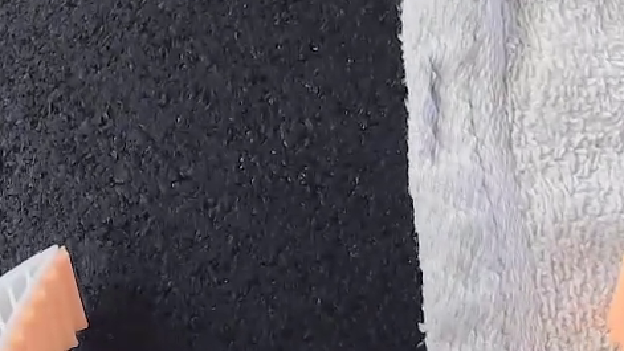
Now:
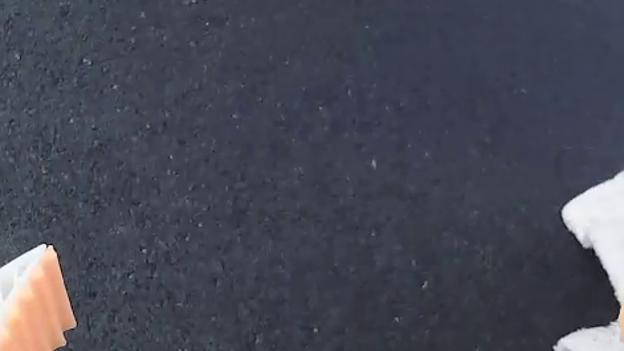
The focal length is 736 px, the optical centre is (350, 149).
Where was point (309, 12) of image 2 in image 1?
[234, 296]
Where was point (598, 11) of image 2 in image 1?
out of view
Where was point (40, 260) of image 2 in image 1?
on the gripper
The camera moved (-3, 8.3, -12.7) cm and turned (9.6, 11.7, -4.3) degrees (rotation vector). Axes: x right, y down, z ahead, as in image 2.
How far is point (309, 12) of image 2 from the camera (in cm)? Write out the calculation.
Same point in image 1: (234, 296)
Lens distortion: small
With the camera's turn undone = (234, 296) rotated by (-9.6, -11.7, 4.3) degrees = (45, 427)
Shift in y = 427 - 12 = 415 px
Pixels from centre = 427 - 149 = 278 px
Depth = (focal length * move down - pixels from centre * move ahead) / shift = (736 * 8.3 - 278 * (-12.7)) / 415 = (6108.8 - (-3530.6)) / 415 = 9639.4 / 415 = 23.2 cm
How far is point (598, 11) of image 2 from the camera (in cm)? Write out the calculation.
Same point in image 1: out of view, so can't triangulate
Depth by eye: about 25.8 cm
